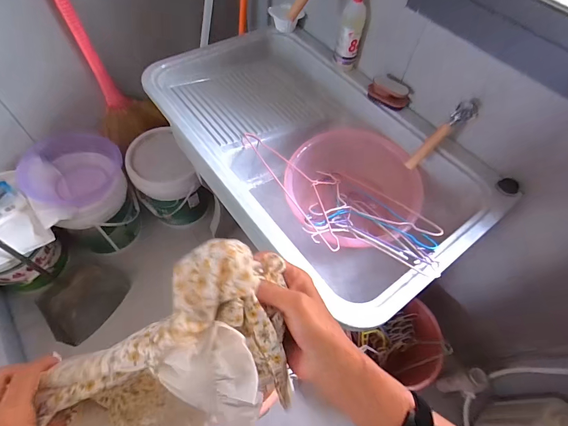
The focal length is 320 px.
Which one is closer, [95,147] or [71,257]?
[95,147]

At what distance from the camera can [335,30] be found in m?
0.966

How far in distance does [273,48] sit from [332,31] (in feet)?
0.668

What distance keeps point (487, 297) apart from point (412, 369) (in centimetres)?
41.0

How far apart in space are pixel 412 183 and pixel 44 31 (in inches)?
46.49

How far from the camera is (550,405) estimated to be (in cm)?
90.2

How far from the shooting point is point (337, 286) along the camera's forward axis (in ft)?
2.544

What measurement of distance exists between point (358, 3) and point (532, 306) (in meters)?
1.052

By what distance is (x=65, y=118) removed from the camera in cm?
111.8

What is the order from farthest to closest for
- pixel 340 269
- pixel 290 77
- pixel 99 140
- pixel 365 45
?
pixel 99 140 → pixel 290 77 → pixel 365 45 → pixel 340 269

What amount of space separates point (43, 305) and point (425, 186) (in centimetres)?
144.8

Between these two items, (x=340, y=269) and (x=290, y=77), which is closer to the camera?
(x=340, y=269)

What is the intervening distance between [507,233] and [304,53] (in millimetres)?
932

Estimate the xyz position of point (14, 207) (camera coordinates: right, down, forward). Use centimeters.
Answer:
(-94.4, -1.9, 112.1)

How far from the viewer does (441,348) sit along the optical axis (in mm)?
1037

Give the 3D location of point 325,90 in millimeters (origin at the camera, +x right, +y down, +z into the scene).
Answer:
(132, -388, 1014)

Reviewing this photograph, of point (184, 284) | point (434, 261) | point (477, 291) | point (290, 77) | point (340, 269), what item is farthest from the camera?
point (477, 291)

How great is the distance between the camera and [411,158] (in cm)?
79.3

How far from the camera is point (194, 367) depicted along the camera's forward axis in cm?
25.2

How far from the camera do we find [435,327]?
1.064m

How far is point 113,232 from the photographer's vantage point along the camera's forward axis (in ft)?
4.436

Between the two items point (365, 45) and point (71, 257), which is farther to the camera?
point (71, 257)

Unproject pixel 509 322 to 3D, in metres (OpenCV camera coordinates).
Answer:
(0.815, 0.396, 1.157)
